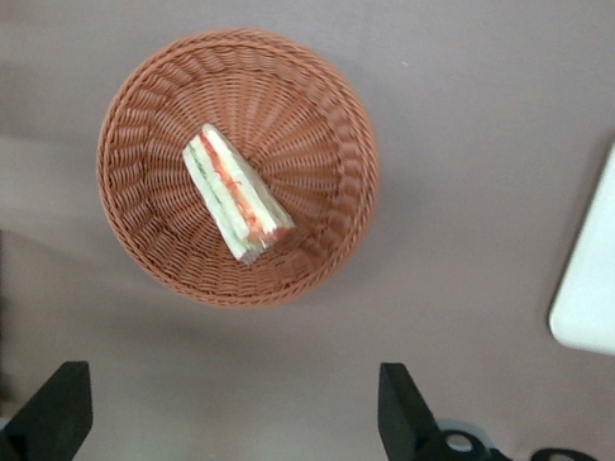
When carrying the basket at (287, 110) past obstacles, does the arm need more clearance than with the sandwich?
yes
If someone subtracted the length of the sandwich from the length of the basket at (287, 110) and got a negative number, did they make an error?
yes
